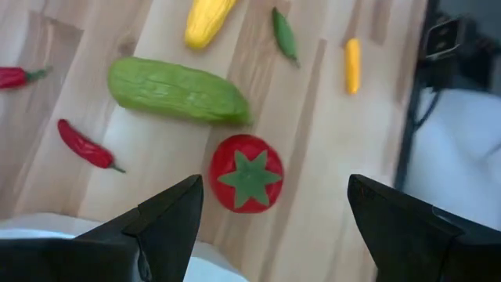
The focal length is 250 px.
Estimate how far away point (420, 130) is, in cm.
33.1
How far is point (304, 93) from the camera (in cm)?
28.4
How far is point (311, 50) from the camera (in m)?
0.289
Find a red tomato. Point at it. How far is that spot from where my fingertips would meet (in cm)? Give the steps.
Where the fingertips would meet: pixel (276, 188), depth ≈ 11.0 cm
Red tomato: pixel (246, 143), depth ≈ 20.5 cm
Ahead = object depth − fingertip depth = 20.5 − 11.0 = 9.5 cm
Right of the fingertips ≈ -1.6 cm
Down from the fingertips ≈ -1.9 cm
Distance = √(ahead² + right² + down²) = √(9.5² + (-1.6)² + (-1.9)²) = 9.8 cm
